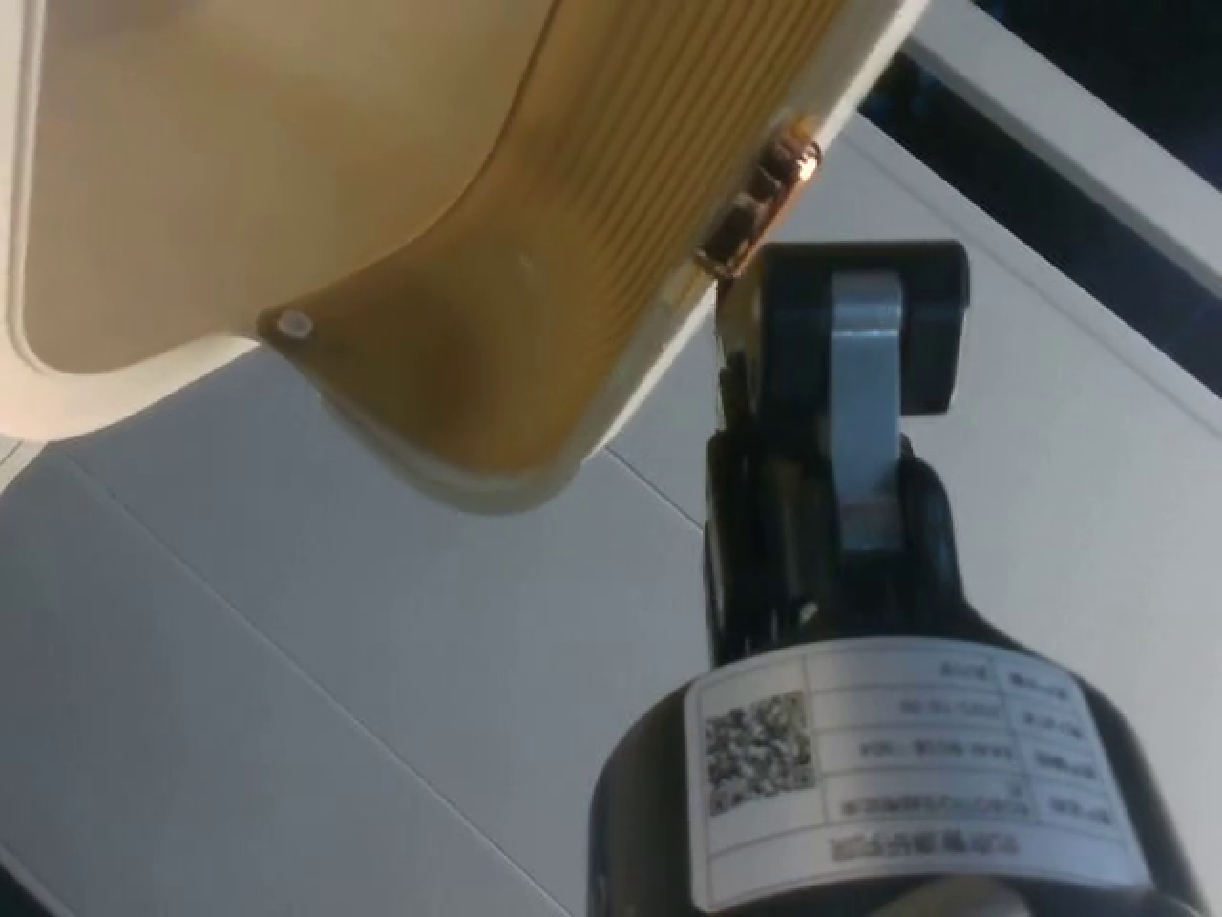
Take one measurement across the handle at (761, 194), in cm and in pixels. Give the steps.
True size ≈ 4.2 cm
Edge pixels: (704, 270), (807, 135)
Apparent size = sqrt((807 - 704)^2 + (270 - 135)^2) = 170 px
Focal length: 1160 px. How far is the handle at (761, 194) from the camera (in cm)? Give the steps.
Depth = focal length * true size / apparent size = 1160 * 4.2 / 170 = 28.7 cm
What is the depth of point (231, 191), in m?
0.441
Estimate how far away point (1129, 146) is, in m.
1.290
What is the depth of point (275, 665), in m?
1.315
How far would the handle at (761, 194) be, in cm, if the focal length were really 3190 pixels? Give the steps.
Depth = focal length * true size / apparent size = 3190 * 4.2 / 170 = 78.8 cm
